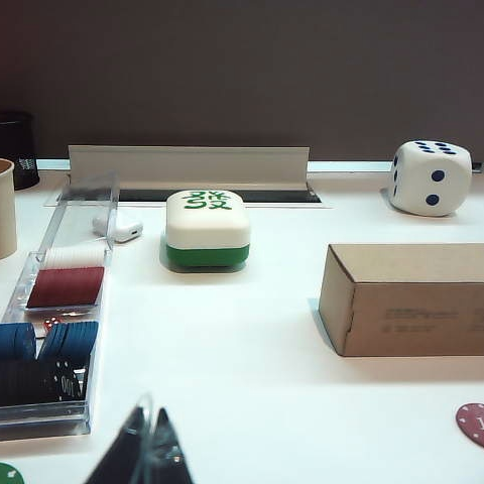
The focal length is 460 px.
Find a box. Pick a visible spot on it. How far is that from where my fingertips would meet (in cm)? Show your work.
Where the fingertips would meet: pixel (148, 426), depth ≈ 9.5 cm
Box: pixel (416, 297), depth ≈ 33.8 cm
Ahead = object depth - fingertip depth = 33.8 - 9.5 = 24.3 cm
Right of the fingertips ≈ 17.4 cm
Down from the fingertips ≈ 0.2 cm
Total distance = √(ahead² + right² + down²) = √(24.3² + 17.4² + 0.2²) = 29.9 cm
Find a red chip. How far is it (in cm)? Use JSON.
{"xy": [483, 427], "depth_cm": 29.8}
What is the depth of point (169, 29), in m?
0.655
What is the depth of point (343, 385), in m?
0.332
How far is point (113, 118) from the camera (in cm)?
71.5
